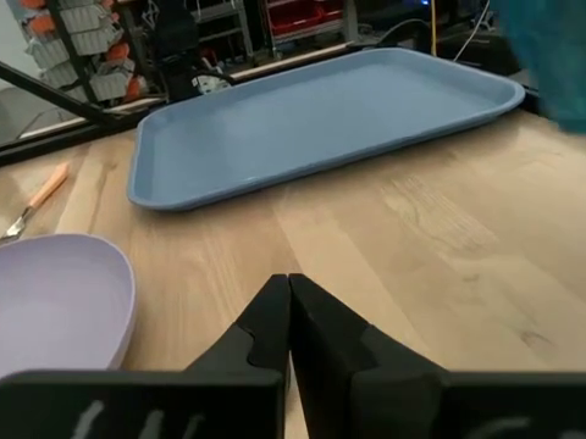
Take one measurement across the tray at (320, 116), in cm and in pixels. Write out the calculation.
True size ≈ 42.7 cm
Opposite edges: (132, 170), (477, 70)
Size in the image = √((477 − 132)² + (170 − 70)²) = 359 px
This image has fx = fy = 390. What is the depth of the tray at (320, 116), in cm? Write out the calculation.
Distance from the camera = focal length × true size ÷ size in the image = 390 × 42.7 ÷ 359 = 46.4 cm
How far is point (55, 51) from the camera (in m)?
2.357
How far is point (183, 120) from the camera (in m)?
0.629
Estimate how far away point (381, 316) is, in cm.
24.3
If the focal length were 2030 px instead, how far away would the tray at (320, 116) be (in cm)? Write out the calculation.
Distance from the camera = focal length × true size ÷ size in the image = 2030 × 42.7 ÷ 359 = 241.5 cm
